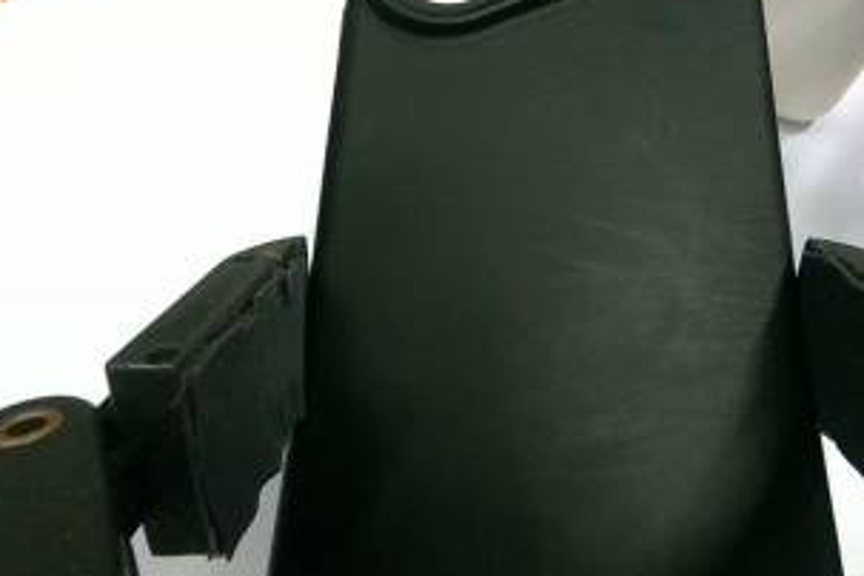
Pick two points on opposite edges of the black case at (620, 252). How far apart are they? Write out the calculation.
True span ≈ 7.5 cm
Opposite edges: (315, 252), (791, 252)
Apparent span = 791 - 315 = 476 px
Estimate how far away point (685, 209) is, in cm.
9.8
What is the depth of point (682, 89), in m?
0.105
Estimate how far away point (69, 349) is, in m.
0.210
